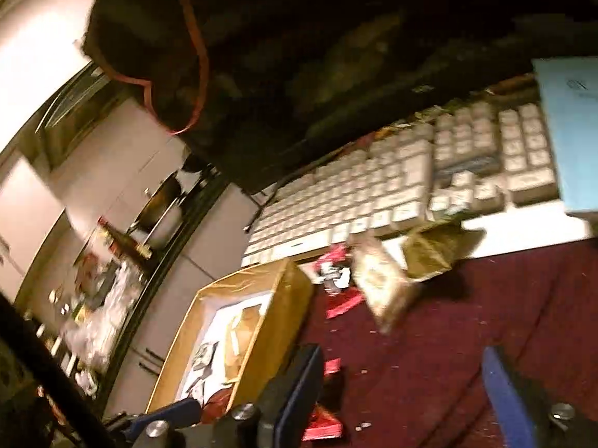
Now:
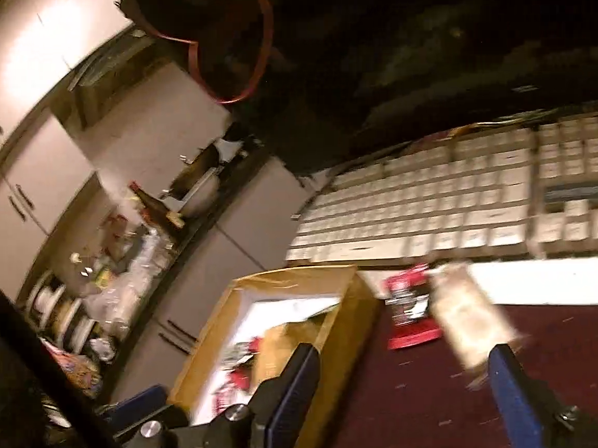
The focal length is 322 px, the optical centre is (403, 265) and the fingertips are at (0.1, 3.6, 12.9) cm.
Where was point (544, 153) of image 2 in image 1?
[439, 140]
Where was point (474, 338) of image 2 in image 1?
[380, 293]
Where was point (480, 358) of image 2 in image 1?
[384, 308]
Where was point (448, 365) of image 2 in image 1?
[367, 322]
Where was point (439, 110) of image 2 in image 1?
[363, 118]
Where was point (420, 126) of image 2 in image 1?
[347, 135]
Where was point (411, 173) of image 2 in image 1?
[335, 176]
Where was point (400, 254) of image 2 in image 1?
[326, 243]
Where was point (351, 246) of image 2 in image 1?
[289, 244]
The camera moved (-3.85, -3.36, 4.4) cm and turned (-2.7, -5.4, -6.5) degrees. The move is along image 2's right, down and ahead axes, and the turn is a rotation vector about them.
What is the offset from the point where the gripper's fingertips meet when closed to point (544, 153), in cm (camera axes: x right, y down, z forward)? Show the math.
In image 1: (439, 140)
Lens distortion: too large to triangulate
Estimated depth ≈ 22.5 cm
Right of the camera ≈ 11.1 cm
Down from the camera ≈ -8.8 cm
From the fingertips = (right, down, depth) − fingertips = (11.1, -8.8, 22.5) − (0.1, 3.6, 12.9) = (11.0, -12.4, 9.6) cm
If I closed now, would that point be between the fingertips? no
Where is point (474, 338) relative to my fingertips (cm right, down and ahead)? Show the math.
In image 1: (380, 293)
Lens distortion: small
With the camera's turn undone = (380, 293) rotated by (2.7, 5.4, 6.5) degrees = (408, 277)
Parallax in x = 408 − 474 = -66 px
Pixels from centre = 408 − 403 = 5 px
Depth = (focal length × move right − pixels from centre × move ahead) / parallax = (322 × (-3.85) − 5 × 4.4) / (-66) = (-1239.7 − 22) / (-66) = -1261.7 / (-66) = 19.1 cm
Right of the camera ≈ 4.4 cm
Down from the camera ≈ 4.5 cm
From the fingertips = (right, down, depth) − fingertips = (4.4, 4.5, 19.1) − (0.1, 3.6, 12.9) = (4.3, 0.9, 6.2) cm
If I closed now, would that point be between the fingertips? no
